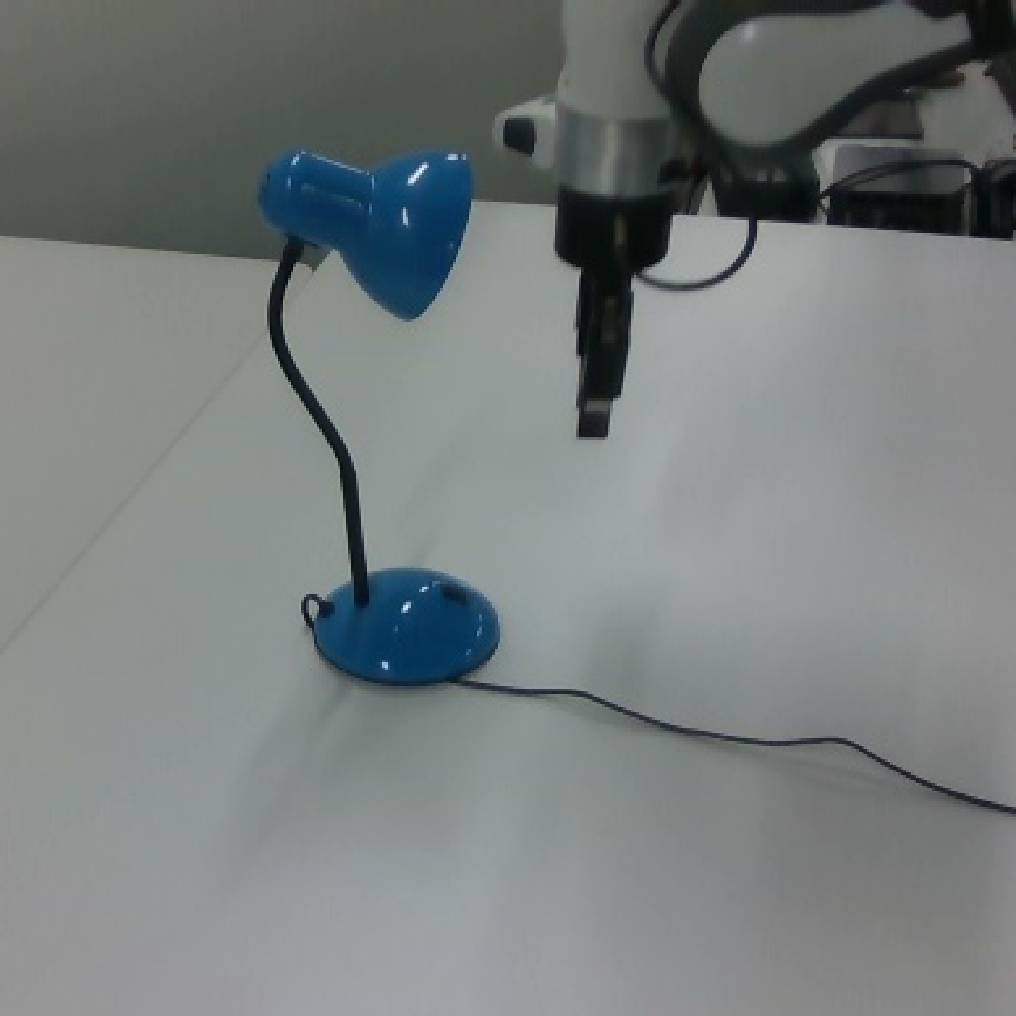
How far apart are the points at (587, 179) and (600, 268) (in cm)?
6.1
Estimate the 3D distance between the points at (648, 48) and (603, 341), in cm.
17.9
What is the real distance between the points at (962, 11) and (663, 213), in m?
0.234
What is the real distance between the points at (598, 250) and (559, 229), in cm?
3.4
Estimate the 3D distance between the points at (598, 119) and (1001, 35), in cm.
23.3
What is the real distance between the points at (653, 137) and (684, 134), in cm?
2.5
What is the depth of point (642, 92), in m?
0.951
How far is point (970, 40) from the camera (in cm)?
81.2
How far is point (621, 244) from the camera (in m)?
1.013
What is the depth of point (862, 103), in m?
0.842
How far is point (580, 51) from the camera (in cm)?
95.6
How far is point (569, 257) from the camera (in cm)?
103.4
